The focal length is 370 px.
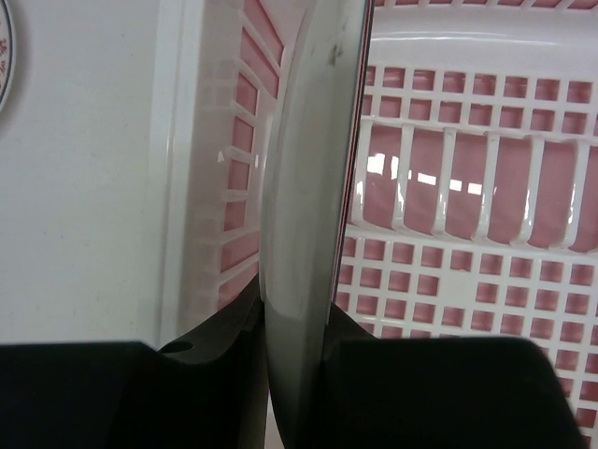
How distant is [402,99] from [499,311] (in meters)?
0.16

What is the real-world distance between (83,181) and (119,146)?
42mm

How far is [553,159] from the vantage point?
9.50 inches

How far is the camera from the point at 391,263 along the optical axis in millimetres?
258

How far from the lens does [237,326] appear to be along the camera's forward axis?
0.09 m

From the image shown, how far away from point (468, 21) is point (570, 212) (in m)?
0.14

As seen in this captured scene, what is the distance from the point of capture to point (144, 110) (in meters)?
0.29

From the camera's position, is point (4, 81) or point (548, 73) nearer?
point (548, 73)

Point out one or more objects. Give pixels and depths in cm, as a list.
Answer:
- rack (184,187): 13.4 cm
- plate (304,187): 8.2 cm

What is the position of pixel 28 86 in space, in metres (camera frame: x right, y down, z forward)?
(-0.221, -0.114, 0.296)

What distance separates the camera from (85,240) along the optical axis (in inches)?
11.90

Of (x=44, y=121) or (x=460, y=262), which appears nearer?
(x=460, y=262)

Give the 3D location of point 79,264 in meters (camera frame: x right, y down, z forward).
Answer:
(-0.184, 0.031, 0.305)

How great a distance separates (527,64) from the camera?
23.9 centimetres

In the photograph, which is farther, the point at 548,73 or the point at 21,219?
the point at 21,219

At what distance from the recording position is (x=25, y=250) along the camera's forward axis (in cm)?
30.9

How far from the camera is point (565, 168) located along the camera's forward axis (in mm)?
240

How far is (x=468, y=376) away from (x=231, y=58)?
0.15 metres
